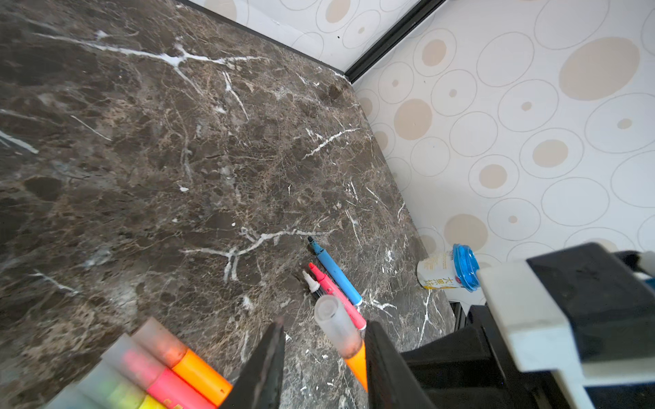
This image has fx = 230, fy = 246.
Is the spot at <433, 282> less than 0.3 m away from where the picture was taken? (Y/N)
N

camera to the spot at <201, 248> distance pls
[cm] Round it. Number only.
22

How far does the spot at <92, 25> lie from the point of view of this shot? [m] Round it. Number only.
0.21

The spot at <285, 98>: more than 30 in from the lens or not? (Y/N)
N

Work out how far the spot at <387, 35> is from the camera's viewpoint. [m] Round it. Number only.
0.63

